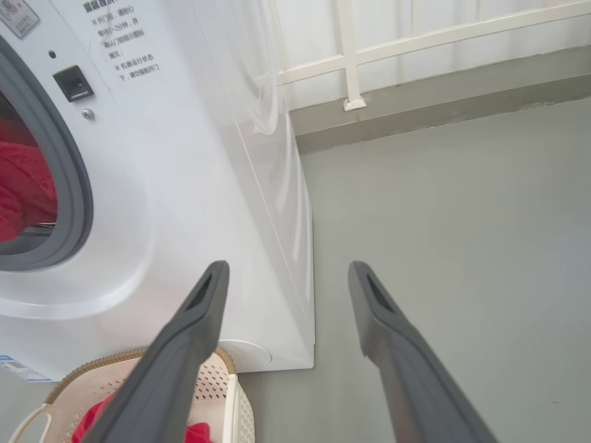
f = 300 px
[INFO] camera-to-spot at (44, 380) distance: 51.2 centimeters.
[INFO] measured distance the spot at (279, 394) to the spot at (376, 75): 107.1 centimeters.
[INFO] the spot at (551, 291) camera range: 45.5 centimeters.
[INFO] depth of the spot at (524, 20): 92.9 centimeters.
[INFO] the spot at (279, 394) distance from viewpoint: 42.8 centimeters.
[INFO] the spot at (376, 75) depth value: 111.4 centimeters.
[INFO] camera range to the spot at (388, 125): 97.1 centimeters.
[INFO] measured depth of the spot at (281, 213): 37.3 centimeters.
